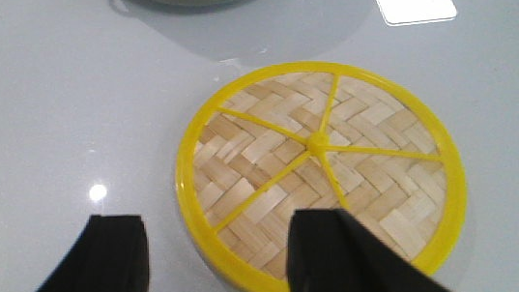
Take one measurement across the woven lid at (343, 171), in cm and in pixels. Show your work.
Real size ~ 21.9 cm
Endpoints: (181, 213), (452, 143)
Size in pixels = sqrt((452 - 181)**2 + (213 - 143)**2) = 280 px
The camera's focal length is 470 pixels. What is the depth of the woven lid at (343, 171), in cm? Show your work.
Depth = focal length * real size / size in pixels = 470 * 21.9 / 280 = 36.8 cm
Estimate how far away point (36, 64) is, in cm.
49.5
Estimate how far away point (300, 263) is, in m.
0.10
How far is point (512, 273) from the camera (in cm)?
33.8
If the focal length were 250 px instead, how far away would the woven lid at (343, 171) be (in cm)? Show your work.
Depth = focal length * real size / size in pixels = 250 * 21.9 / 280 = 19.6 cm
